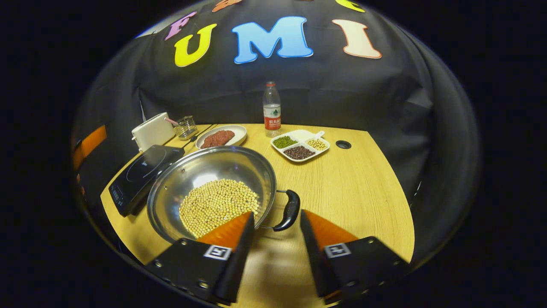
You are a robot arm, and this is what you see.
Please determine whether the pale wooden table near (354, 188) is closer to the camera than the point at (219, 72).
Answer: yes
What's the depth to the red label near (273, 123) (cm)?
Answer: Somewhere near 46.5 cm.
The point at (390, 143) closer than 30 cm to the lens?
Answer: no
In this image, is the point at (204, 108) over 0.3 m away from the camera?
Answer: yes
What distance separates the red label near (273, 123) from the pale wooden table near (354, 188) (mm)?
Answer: I get 347 mm.
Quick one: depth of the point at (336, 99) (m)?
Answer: I'd estimate 0.463 m.
